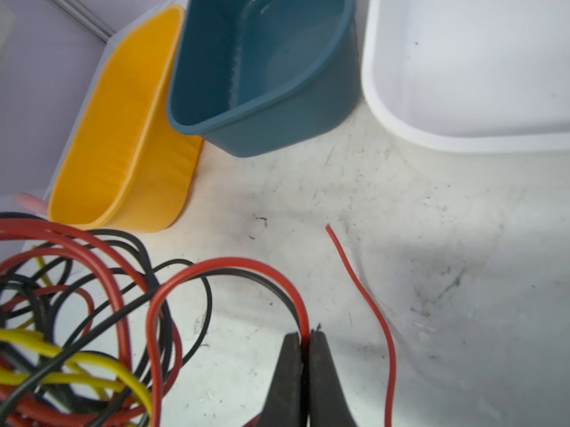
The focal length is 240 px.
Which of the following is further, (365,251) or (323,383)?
(365,251)

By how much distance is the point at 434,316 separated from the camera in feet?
0.417

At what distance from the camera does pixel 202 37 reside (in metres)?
0.253

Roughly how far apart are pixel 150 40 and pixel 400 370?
1.375 feet

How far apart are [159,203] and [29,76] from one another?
1.850ft

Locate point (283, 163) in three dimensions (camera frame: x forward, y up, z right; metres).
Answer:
(0.214, 0.042, -0.001)

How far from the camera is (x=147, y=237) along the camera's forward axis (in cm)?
28.9

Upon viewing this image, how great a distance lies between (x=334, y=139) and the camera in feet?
0.634

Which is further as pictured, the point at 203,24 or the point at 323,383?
the point at 203,24

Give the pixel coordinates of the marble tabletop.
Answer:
(466, 267)

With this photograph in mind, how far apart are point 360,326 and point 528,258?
9.3 cm

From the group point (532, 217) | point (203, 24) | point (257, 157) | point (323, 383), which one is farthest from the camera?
point (203, 24)

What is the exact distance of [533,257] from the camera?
4.40 inches

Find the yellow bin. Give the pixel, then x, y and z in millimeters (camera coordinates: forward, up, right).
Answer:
(122, 147), at (345, 84, -220)

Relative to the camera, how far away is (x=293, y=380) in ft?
0.229

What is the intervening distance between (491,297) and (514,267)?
0.018 meters

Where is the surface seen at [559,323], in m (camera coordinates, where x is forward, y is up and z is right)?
(0.102, -0.047, 0.124)

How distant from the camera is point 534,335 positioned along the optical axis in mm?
105

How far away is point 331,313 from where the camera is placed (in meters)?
0.157
